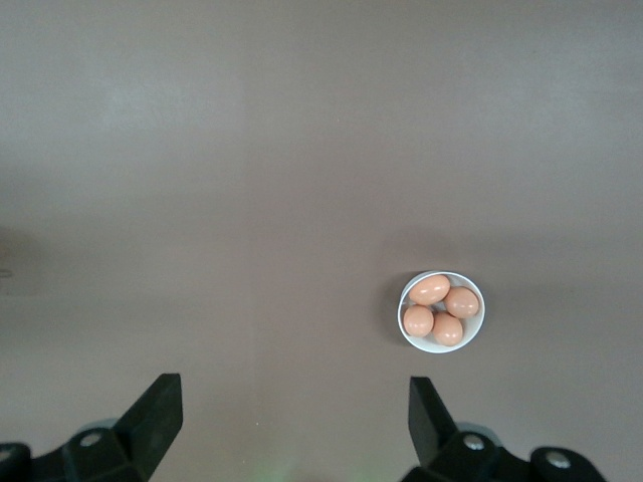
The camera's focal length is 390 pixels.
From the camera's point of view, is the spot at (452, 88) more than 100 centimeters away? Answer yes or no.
No.
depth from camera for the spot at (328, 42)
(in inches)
~19.5 inches.
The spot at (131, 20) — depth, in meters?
~0.490 meters.
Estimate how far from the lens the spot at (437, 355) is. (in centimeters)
~59.5 centimeters.
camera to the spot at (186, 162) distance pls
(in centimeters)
~53.0 centimeters.
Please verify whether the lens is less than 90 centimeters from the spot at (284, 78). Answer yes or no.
Yes.
